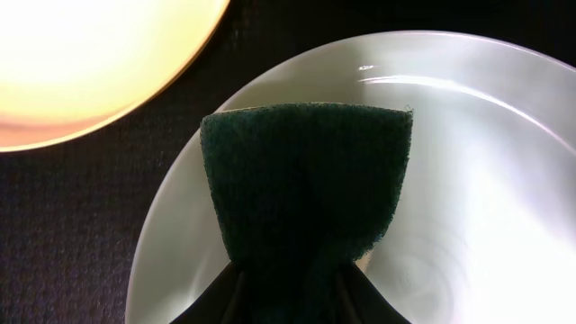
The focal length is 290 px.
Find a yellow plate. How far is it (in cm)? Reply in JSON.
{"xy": [94, 53], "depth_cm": 11.5}
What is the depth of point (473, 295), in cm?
10.6
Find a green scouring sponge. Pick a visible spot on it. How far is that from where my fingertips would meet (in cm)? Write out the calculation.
Where the fingertips would meet: pixel (287, 266), depth ≈ 9.5 cm
Green scouring sponge: pixel (307, 160), depth ≈ 7.5 cm
Ahead = object depth − fingertip depth = 7.5 − 9.5 = -2.0 cm
Right of the fingertips ≈ 0.5 cm
Down from the fingertips ≈ -3.4 cm
Total distance = √(ahead² + right² + down²) = √((-2.0)² + 0.5² + (-3.4)²) = 4.0 cm
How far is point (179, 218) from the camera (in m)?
0.115
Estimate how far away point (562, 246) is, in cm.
10.4
